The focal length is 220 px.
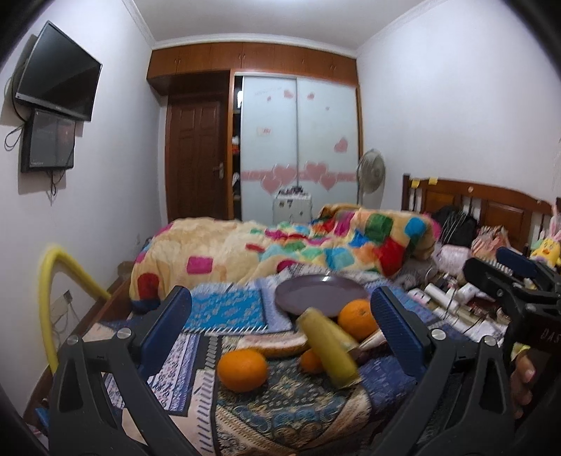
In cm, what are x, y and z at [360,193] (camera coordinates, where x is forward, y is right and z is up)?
(221.5, 86.4, 35.2)

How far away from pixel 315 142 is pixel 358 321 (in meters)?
2.257

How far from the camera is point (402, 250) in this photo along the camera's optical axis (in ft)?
2.436

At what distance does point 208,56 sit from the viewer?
1.761m

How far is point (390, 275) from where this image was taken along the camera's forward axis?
0.749m

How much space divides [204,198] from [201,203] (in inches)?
3.05

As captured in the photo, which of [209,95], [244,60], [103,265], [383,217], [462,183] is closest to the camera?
[383,217]

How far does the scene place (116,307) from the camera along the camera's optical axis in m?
0.507

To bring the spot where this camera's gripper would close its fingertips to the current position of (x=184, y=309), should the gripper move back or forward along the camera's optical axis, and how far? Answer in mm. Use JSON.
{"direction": "back", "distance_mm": 32}

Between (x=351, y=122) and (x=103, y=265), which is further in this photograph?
(x=351, y=122)

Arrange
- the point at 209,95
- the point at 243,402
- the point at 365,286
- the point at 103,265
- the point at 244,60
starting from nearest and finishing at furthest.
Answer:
the point at 243,402 < the point at 365,286 < the point at 103,265 < the point at 244,60 < the point at 209,95

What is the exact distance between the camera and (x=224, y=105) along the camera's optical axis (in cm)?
248.9

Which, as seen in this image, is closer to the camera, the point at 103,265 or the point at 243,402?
the point at 243,402

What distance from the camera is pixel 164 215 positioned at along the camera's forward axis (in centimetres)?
264.9

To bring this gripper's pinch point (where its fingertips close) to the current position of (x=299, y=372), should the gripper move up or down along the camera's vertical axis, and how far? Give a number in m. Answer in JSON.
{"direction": "down", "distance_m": 0.161}

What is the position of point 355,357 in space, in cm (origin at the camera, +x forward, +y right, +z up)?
(24.1, 10.0, -17.8)

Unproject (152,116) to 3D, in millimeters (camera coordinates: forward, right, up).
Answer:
(2102, -1616, 1373)

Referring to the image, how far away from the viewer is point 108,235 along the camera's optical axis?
1.309 metres

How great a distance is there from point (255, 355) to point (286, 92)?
8.122 feet

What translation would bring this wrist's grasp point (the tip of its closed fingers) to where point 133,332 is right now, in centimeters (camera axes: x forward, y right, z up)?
(-6.7, -5.9, -0.8)

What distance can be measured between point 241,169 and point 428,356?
227.8 centimetres

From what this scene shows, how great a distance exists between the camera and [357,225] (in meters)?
1.011

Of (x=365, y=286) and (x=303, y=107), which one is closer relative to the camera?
(x=365, y=286)

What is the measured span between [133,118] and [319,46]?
2.286 meters

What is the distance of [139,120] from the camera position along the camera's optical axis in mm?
1750

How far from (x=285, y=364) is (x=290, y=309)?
0.126m

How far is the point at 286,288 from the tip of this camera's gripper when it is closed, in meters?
0.353
